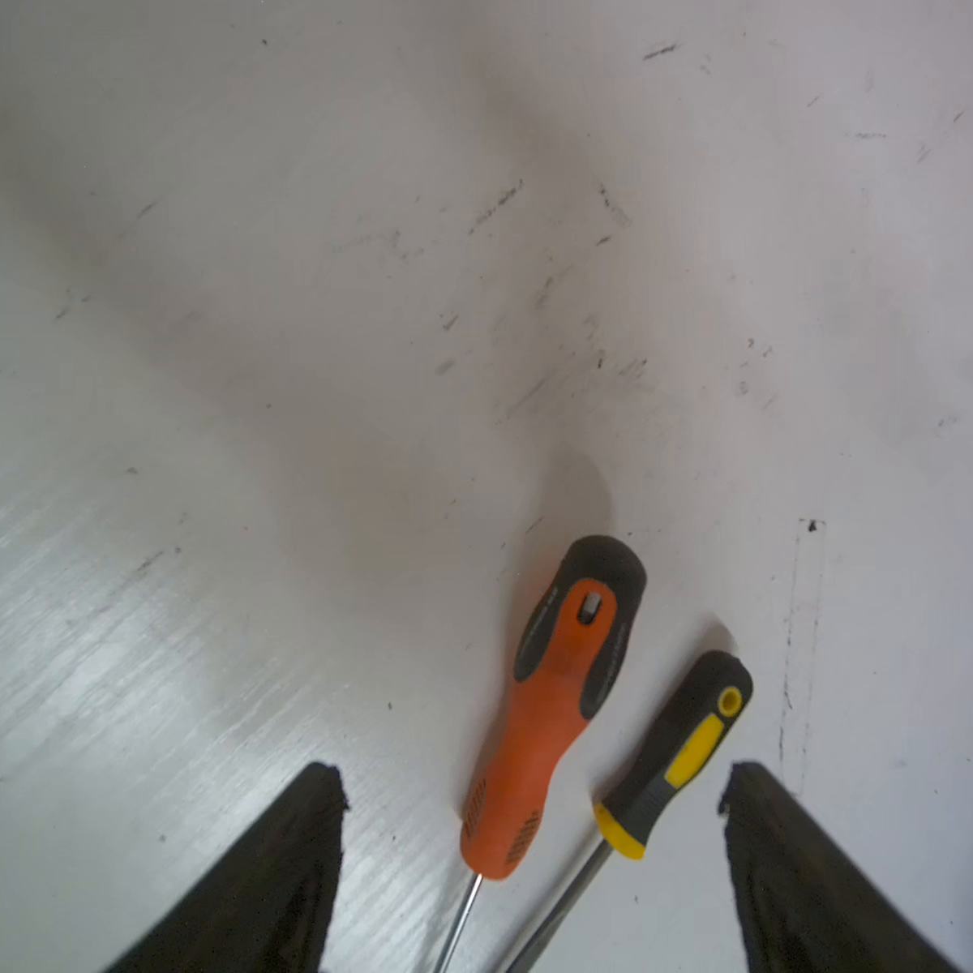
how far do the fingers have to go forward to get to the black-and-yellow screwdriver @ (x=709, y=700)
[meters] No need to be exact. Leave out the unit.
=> 0.05
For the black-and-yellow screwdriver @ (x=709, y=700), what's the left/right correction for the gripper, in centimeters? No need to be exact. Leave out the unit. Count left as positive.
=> -5
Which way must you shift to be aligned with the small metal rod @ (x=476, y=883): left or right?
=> left
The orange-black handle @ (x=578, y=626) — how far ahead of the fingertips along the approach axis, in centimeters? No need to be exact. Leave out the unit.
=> 5
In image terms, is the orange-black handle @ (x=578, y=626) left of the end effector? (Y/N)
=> N
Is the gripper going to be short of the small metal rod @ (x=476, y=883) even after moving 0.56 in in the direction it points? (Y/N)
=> Y
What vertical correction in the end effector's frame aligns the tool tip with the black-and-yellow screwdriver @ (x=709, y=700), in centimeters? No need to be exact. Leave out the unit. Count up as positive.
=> -4
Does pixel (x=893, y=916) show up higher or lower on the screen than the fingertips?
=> lower
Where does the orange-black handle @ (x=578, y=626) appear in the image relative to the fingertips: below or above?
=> above
